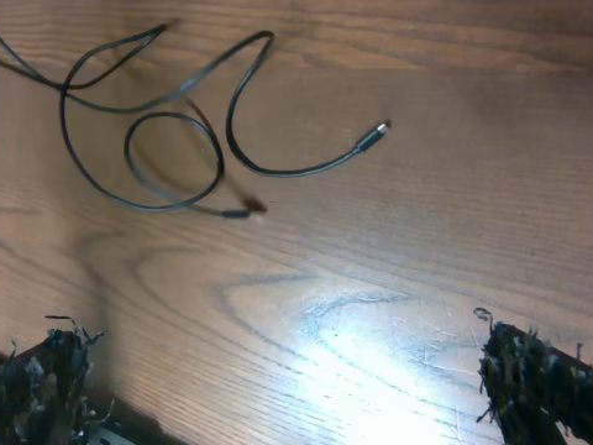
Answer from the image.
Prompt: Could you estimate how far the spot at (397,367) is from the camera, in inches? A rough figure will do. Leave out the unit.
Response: 13

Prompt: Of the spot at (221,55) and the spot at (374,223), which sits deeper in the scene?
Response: spot at (221,55)

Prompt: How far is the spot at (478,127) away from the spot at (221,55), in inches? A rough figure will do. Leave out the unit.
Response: 10

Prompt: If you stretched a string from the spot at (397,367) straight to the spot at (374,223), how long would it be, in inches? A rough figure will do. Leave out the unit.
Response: 5

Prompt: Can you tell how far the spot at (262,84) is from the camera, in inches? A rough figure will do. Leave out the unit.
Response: 15

